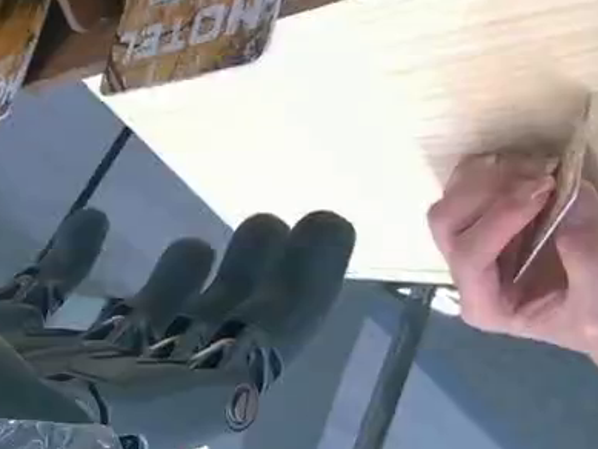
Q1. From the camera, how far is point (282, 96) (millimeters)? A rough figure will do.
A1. 373

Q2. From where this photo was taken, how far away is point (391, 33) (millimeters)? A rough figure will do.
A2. 302

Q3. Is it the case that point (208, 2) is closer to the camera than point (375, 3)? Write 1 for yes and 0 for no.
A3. 1

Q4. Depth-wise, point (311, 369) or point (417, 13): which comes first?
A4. point (417, 13)

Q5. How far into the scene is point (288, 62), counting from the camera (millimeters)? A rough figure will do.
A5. 346

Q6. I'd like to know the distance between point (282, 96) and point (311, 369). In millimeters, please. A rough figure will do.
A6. 1006

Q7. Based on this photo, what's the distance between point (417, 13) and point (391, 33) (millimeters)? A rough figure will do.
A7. 18

